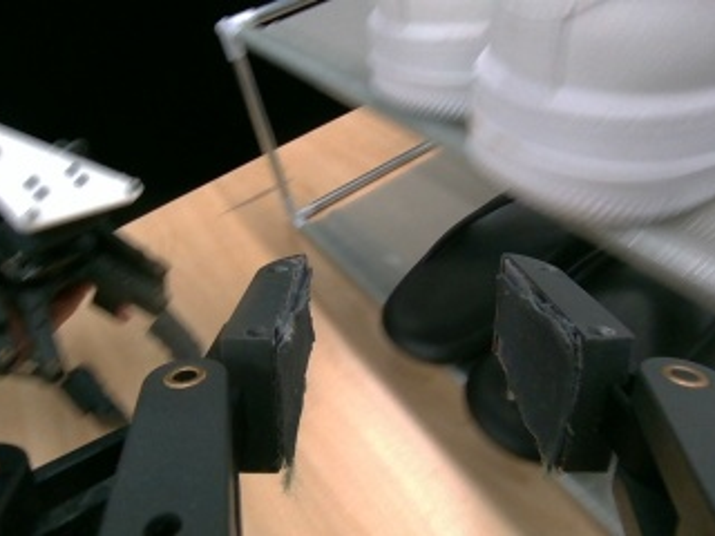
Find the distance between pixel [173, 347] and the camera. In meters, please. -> 0.301 meters
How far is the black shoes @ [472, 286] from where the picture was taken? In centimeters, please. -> 35.1 centimeters
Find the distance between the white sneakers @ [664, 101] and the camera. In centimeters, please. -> 13.6 centimeters
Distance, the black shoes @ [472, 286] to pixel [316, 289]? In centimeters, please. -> 14.4 centimeters
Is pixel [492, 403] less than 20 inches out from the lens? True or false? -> True
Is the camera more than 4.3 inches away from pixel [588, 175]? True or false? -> True
